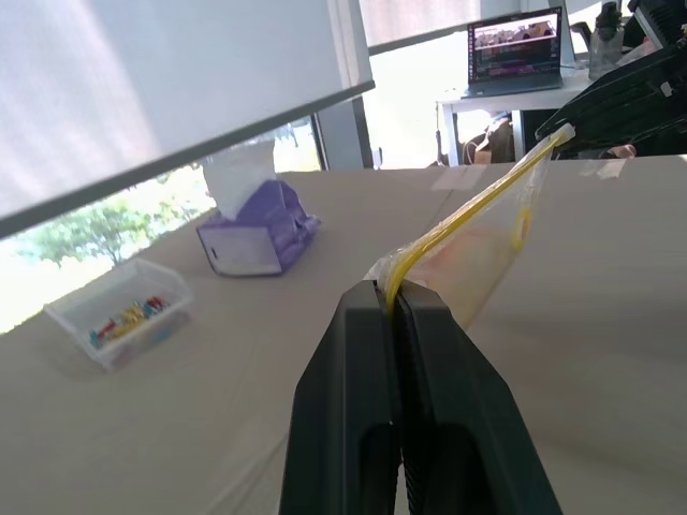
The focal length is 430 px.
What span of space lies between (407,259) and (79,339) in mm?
375

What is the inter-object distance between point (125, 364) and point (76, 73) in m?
0.561

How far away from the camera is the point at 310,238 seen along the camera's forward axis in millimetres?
505

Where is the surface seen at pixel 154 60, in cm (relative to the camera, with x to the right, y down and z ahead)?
(-34.6, -37.1, 77.2)

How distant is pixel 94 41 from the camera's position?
2.272 feet

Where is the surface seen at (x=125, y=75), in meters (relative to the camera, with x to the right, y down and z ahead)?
(-0.382, -0.329, 0.739)

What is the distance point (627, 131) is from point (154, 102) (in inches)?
31.22

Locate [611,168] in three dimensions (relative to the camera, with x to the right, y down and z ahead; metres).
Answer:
(0.337, -0.117, 0.524)

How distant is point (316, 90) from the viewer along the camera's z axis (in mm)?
1126

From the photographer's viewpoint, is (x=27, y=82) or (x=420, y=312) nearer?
(x=420, y=312)

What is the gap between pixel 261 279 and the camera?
0.456m

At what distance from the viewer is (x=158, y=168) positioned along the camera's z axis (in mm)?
796

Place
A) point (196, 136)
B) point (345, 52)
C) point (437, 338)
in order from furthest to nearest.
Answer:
1. point (345, 52)
2. point (196, 136)
3. point (437, 338)

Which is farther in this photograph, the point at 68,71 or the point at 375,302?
the point at 68,71

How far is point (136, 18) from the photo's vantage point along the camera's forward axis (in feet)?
2.408

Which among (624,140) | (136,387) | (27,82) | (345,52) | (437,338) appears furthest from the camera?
(345,52)

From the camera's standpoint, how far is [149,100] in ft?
2.553

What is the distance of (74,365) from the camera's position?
38.2cm

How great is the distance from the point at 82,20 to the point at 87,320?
557 millimetres

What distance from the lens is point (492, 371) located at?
0.066 meters

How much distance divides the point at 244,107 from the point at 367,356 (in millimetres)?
964

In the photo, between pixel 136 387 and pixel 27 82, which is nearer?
pixel 136 387

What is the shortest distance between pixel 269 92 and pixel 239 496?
93.0 cm
